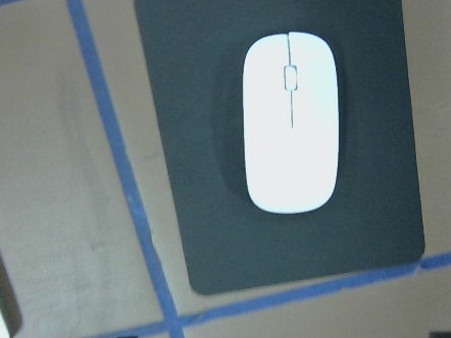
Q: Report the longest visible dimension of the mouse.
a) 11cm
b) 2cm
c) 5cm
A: a
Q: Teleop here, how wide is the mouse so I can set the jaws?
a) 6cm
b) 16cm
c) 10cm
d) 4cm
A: a
